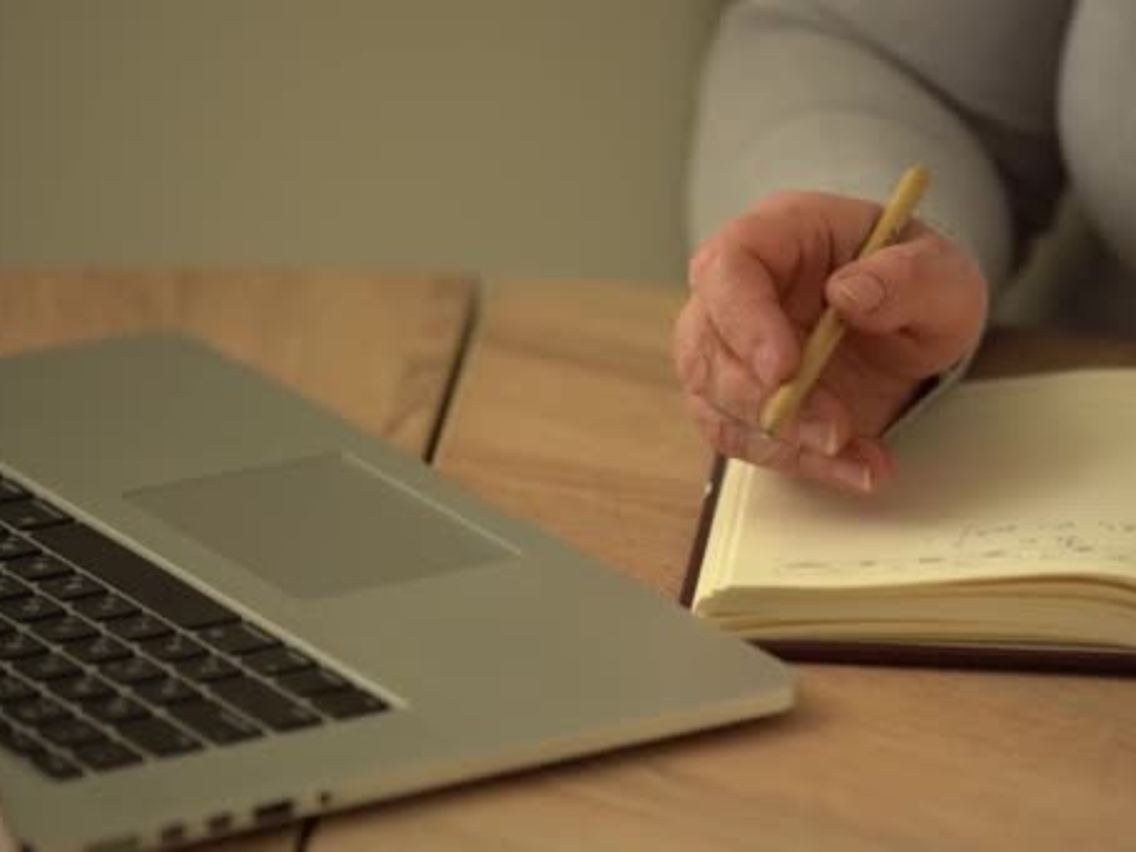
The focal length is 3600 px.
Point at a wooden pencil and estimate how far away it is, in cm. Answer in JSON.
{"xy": [830, 317], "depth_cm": 103.3}
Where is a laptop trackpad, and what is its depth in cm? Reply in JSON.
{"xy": [320, 524], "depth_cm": 100.6}
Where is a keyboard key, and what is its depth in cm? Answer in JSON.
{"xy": [135, 576], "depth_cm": 96.1}
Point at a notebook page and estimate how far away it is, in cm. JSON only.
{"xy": [997, 494], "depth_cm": 104.1}
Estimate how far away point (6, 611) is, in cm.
94.0
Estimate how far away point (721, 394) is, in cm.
104.1
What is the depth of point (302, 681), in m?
0.911
